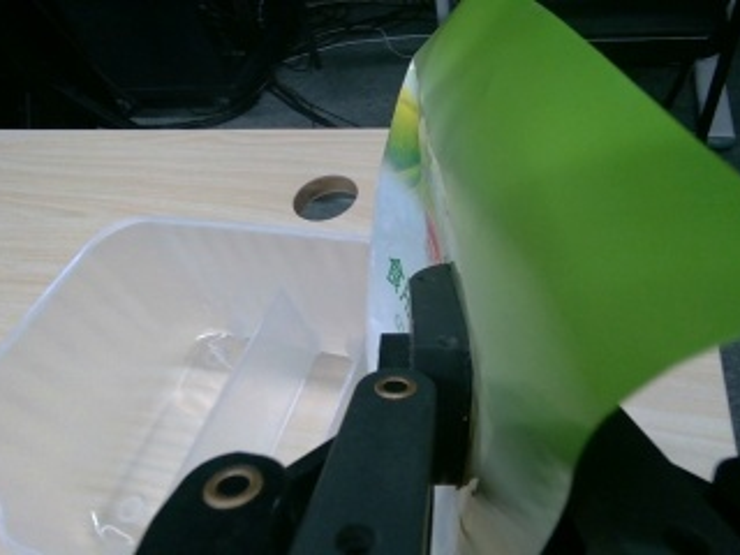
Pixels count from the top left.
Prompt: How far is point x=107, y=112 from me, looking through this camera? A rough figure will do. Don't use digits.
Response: One hundred sixty-one centimetres

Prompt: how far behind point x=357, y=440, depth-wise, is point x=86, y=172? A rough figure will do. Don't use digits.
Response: Forty-one centimetres

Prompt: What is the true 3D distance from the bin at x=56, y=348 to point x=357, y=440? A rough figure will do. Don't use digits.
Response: Twenty-three centimetres

